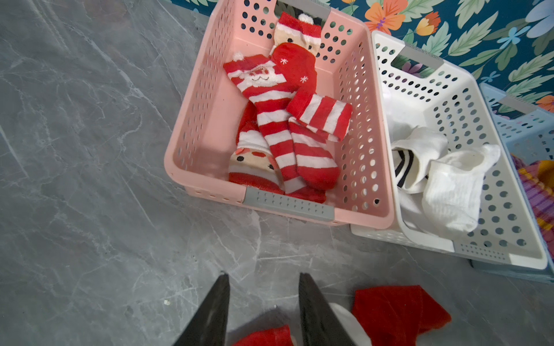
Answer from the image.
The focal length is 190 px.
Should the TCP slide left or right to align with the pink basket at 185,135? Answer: Going by the photo, left.
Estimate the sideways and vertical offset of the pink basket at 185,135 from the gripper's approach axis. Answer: Shift 74 millimeters left and 39 millimeters up.
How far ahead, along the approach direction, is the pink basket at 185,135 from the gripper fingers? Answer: 108 millimeters.
